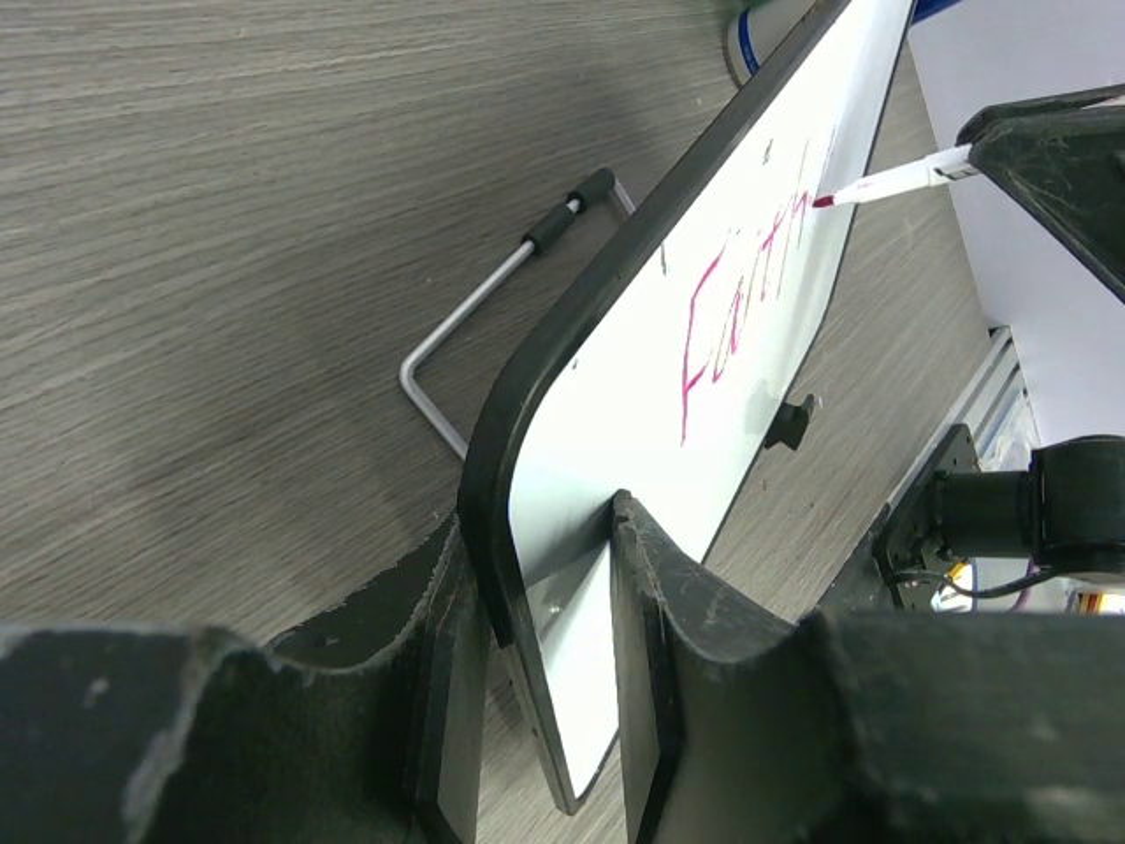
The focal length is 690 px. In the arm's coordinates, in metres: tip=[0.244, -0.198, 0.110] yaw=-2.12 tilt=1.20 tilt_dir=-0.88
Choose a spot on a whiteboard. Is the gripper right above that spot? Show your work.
Whiteboard: pixel (651, 382)
Spot straight below the gripper: (358, 528)
Gap right in the image ≈ 0.005 m
Gap up in the image ≈ 0.024 m
Image right, in the arm's axes = (cos(yaw), sin(yaw)) = (cos(-2.12), sin(-2.12)) = (-0.522, -0.853)
Image up, in the arm's axes = (-sin(yaw), cos(yaw)) = (0.853, -0.522)
Move = gap right × image right + gap up × image up = 0.005 × (-0.522, -0.853) + 0.024 × (0.853, -0.522) = (0.018, -0.017) m
New position = tip + move = (0.244, -0.198) + (0.018, -0.017) = (0.262, -0.215) m
Distance to move = √(0.018² + (-0.017)²) = 0.025 m
Lined up (within 0.02 m)? 0.025 ≥ 0.02, so no
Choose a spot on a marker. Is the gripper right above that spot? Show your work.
Marker: pixel (946, 166)
Spot straight below the gripper: (358, 528)
Gap right in the image ≈ 0.123 m
Gap up in the image ≈ 0.111 m
Image right, in the arm's axes = (cos(yaw), sin(yaw)) = (cos(-2.12), sin(-2.12)) = (-0.522, -0.853)
Image up, in the arm's axes = (-sin(yaw), cos(yaw)) = (0.853, -0.522)
Move = gap right × image right + gap up × image up = 0.123 × (-0.522, -0.853) + 0.111 × (0.853, -0.522) = (0.030, -0.163) m
New position = tip + move = (0.244, -0.198) + (0.030, -0.163) = (0.274, -0.361) m
Distance to move = √(0.030² + (-0.163)²) = 0.166 m
Lined up (within 0.02 m)? 0.166 ≥ 0.02, so no
